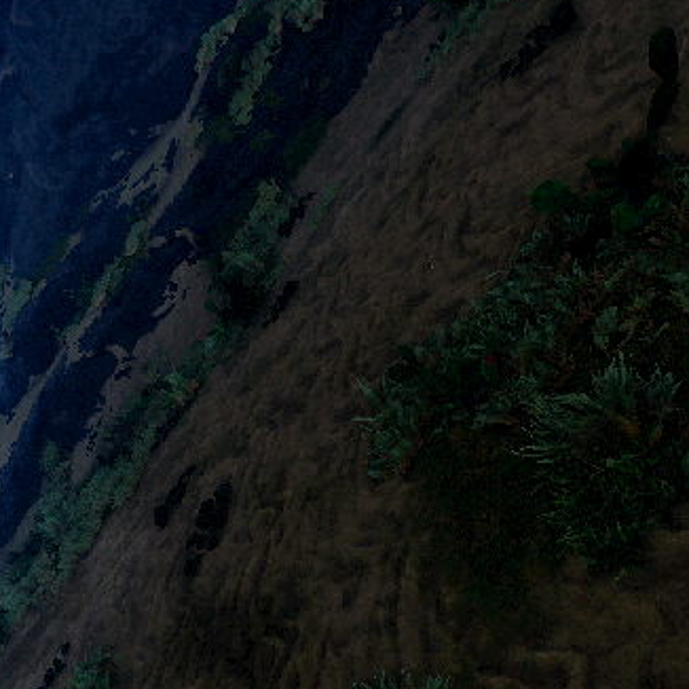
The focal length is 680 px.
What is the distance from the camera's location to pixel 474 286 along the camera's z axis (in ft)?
15.3

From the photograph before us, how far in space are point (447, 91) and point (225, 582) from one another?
6023 mm

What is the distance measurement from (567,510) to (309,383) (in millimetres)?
3959

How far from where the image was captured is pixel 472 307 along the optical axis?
14.7ft

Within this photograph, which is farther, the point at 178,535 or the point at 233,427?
the point at 233,427

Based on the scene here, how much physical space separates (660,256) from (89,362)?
551 inches

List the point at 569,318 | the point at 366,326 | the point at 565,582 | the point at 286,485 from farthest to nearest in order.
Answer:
the point at 366,326
the point at 286,485
the point at 569,318
the point at 565,582

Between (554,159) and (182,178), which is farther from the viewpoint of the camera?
(182,178)

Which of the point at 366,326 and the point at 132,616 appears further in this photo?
the point at 132,616

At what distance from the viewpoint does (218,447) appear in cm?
750

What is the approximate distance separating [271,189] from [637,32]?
27.2ft

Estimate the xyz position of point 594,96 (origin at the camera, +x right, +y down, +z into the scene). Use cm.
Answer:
(174, -168, 492)

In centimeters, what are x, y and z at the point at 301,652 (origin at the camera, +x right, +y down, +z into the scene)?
(-25, 178, 370)

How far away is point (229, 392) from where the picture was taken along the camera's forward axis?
8.59m

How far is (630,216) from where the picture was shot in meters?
3.27

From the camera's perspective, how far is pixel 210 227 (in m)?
13.7

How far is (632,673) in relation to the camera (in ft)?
6.81

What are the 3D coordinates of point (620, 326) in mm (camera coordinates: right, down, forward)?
(1257, -65, 3104)

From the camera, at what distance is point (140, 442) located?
11.0 metres

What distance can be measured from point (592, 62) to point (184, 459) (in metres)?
6.08

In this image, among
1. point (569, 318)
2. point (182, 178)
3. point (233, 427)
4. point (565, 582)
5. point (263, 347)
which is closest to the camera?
point (565, 582)

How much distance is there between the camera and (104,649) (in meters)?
6.62

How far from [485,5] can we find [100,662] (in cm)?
880
